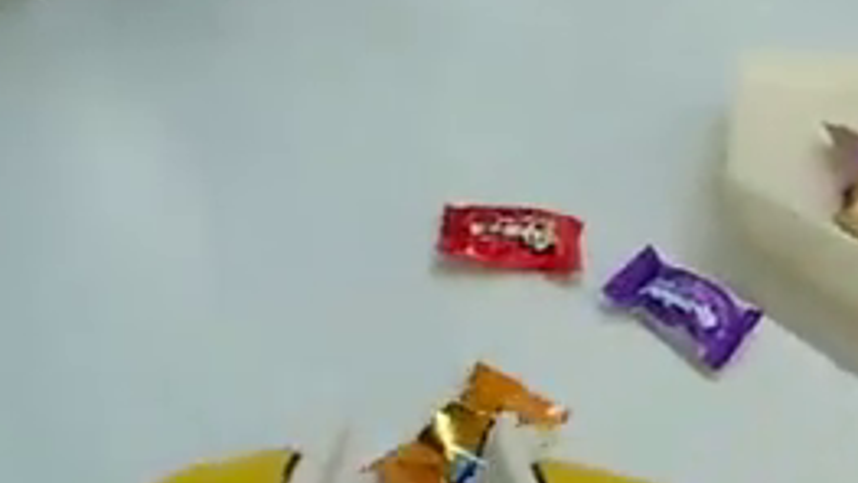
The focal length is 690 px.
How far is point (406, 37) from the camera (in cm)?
38.1
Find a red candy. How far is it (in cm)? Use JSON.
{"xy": [477, 233], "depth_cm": 21.1}
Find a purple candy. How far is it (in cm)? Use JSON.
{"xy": [703, 314], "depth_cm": 17.3}
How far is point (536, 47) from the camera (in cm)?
36.8
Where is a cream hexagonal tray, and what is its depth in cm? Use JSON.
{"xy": [797, 259], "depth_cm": 18.7}
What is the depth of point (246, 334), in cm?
18.6
